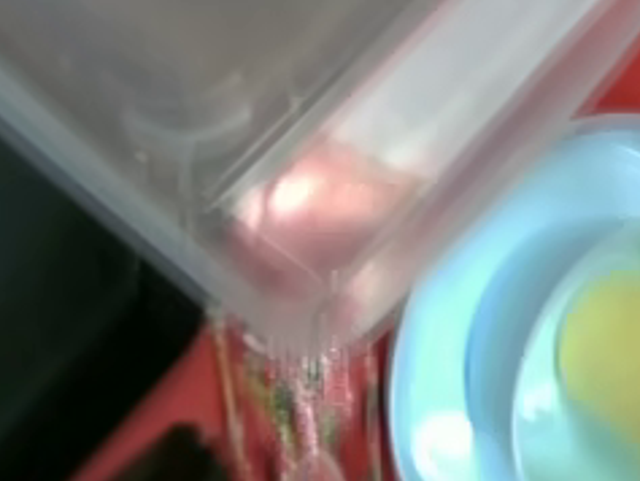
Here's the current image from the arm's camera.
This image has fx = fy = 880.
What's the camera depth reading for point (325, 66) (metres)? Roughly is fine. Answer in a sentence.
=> From where the picture was taken, point (325, 66) is about 0.28 m away.
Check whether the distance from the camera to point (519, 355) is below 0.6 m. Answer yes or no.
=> yes
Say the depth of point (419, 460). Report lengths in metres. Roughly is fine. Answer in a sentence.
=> Point (419, 460) sits 0.33 m from the camera.
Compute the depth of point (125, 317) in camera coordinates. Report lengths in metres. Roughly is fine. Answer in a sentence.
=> The z-distance from the camera to point (125, 317) is 0.27 m.
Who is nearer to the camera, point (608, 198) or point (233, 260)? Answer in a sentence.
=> Of point (608, 198) and point (233, 260), the camera is closer to point (233, 260).
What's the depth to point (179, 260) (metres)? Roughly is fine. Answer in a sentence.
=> The distance from the camera to point (179, 260) is 0.18 m.
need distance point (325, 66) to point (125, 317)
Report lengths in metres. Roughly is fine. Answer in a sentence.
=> Point (325, 66) and point (125, 317) are 0.10 m apart.
